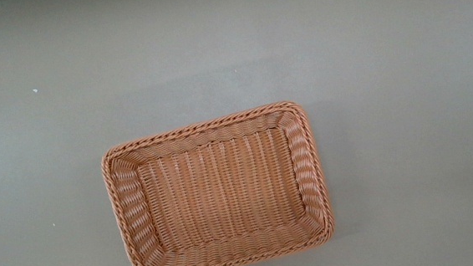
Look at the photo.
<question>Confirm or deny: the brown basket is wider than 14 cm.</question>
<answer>Yes</answer>
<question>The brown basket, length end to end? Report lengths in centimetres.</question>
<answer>33.9 cm</answer>
